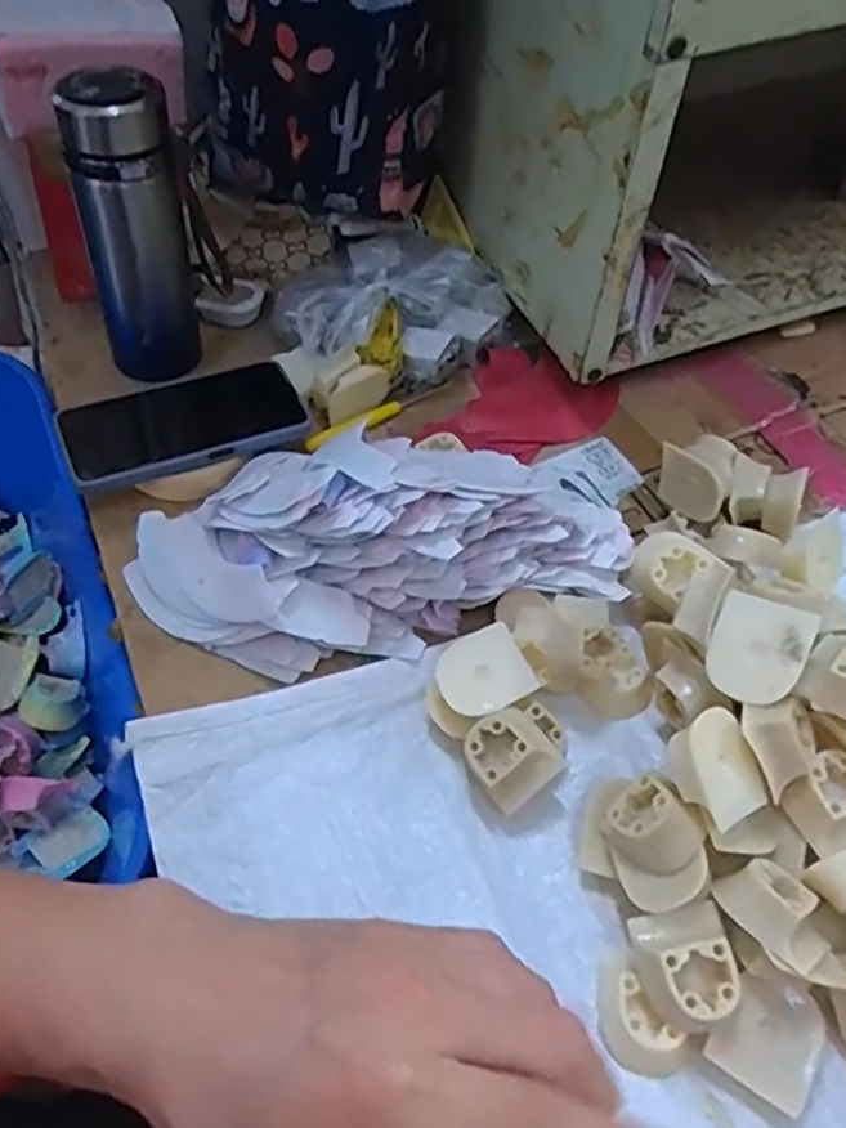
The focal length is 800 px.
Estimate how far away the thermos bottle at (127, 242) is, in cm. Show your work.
Edge pixels: (100, 67), (160, 383)
True size ≈ 22.6 cm
Apparent size = √((160 - 100)² + (383 - 67)²) = 322 px
Distance = focal length × true size / apparent size = 800 × 22.6 / 322 = 56.1 cm
